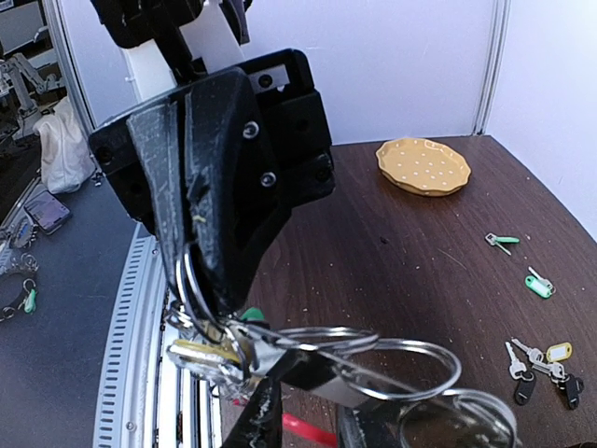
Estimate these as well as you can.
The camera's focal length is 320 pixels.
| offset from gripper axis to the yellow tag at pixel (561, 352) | right 34 cm and down 19 cm |
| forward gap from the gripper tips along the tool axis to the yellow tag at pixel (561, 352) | 14 cm |
